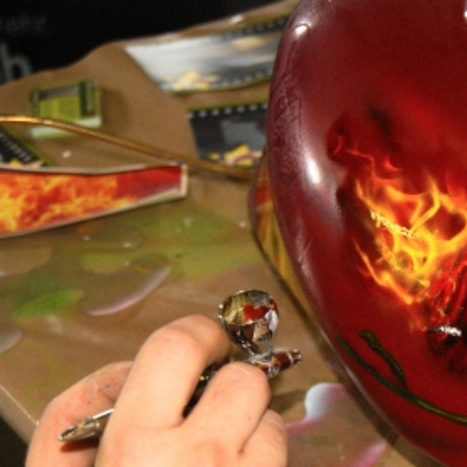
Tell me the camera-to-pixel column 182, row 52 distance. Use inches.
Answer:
49.0
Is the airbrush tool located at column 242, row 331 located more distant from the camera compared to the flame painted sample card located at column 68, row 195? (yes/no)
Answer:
No
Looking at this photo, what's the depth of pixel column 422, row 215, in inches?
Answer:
30.7
